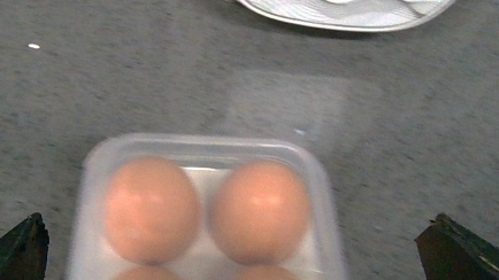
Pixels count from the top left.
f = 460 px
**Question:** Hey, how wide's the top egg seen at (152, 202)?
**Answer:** roughly 3.7 centimeters

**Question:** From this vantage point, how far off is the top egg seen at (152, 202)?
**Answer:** roughly 16.8 centimeters

